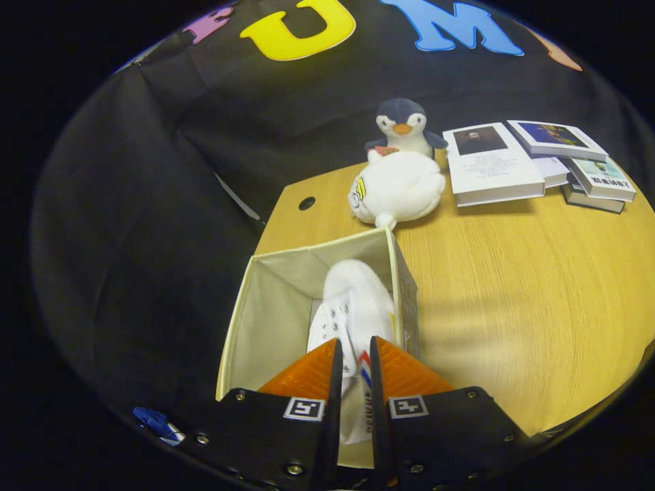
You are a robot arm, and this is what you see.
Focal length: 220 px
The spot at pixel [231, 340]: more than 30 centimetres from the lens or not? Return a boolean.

False

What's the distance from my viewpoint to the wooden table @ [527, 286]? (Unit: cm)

About 23.2 centimetres

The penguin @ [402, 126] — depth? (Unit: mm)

About 369 millimetres

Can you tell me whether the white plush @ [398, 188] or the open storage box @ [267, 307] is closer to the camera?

The open storage box

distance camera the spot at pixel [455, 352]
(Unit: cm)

About 24.3 centimetres

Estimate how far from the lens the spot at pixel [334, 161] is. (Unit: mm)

About 765 millimetres

